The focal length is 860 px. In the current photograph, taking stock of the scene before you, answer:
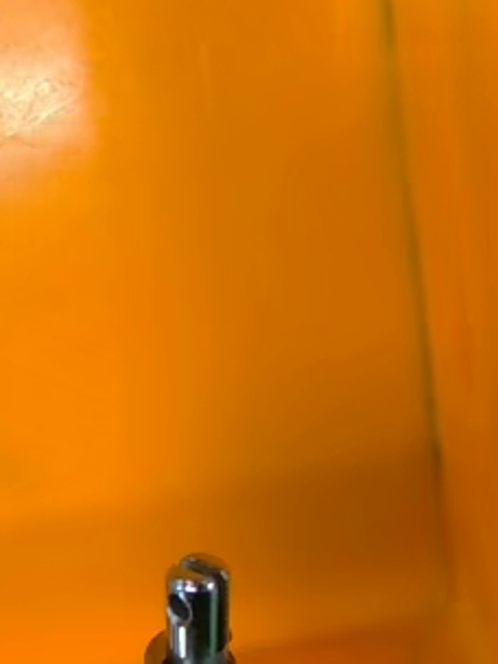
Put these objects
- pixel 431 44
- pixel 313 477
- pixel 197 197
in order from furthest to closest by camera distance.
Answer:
pixel 313 477 → pixel 197 197 → pixel 431 44

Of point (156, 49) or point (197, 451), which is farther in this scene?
point (197, 451)

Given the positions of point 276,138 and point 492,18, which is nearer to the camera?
point 492,18

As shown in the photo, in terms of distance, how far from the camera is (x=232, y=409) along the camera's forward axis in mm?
228

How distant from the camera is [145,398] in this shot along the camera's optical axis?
22.6 centimetres

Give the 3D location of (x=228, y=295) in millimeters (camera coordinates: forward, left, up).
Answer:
(221, 5, 9)

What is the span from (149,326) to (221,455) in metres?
0.041

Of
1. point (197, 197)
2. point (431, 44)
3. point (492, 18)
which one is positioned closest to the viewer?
point (492, 18)

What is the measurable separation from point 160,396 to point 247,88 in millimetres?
79

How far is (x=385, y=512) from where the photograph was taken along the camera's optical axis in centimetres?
23.9

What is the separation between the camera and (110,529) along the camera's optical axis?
23.5cm

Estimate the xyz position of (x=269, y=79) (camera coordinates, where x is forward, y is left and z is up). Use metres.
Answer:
(0.208, -0.005, 0.058)

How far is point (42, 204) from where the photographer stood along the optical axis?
0.694 ft

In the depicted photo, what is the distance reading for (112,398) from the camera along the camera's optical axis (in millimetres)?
225

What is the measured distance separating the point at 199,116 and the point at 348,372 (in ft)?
0.243

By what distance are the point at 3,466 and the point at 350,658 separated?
113 mm

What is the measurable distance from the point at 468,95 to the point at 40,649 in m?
0.187

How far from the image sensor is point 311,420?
0.230 m

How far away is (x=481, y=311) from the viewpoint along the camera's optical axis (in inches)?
7.32

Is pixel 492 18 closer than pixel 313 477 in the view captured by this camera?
Yes

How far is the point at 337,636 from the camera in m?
0.247

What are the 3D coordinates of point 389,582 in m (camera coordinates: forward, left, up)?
(0.244, -0.041, -0.073)

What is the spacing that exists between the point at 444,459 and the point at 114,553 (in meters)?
0.095
